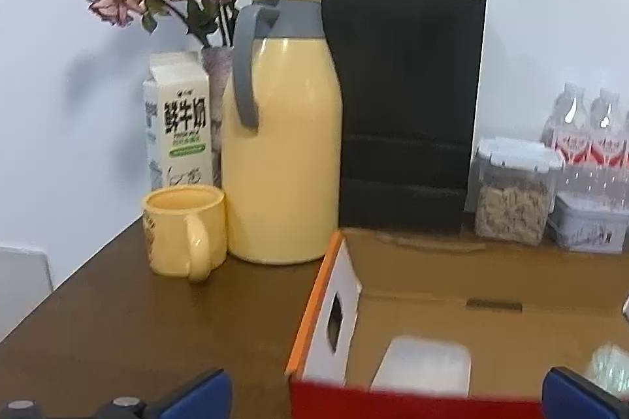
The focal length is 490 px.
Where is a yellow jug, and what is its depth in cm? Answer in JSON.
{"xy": [280, 128], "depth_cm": 48.9}
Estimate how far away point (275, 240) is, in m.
0.536
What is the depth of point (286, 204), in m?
0.524
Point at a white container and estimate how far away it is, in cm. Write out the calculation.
Location: (516, 170)
Endpoints: (478, 184), (553, 197)
Size in the image = √((553 - 478)² + (197 - 184)²) = 76 px
Real size ≈ 10.5 cm
Distance from the camera = focal length · real size / size in the image = 490 · 10.5 / 76 = 67.7 cm
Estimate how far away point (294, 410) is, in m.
0.272
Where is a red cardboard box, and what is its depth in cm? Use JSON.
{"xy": [527, 311], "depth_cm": 48.9}
